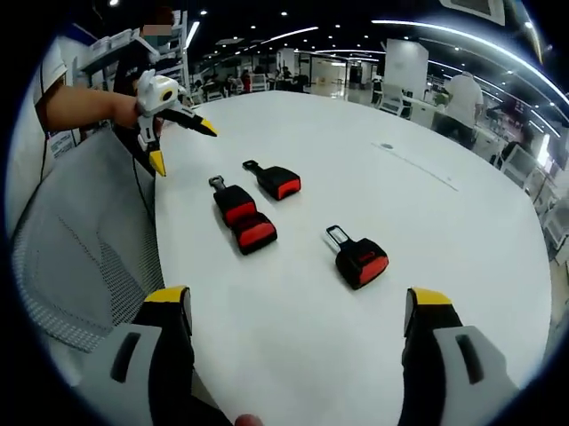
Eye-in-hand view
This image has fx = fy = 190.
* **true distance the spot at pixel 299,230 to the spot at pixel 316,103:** 100.7 centimeters
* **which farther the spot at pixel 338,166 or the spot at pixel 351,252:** the spot at pixel 338,166
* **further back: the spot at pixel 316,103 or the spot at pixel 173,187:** the spot at pixel 316,103
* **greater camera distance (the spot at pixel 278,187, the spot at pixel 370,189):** the spot at pixel 370,189
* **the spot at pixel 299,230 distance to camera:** 26.8 centimeters
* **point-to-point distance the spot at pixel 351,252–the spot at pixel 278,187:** 15.7 centimeters
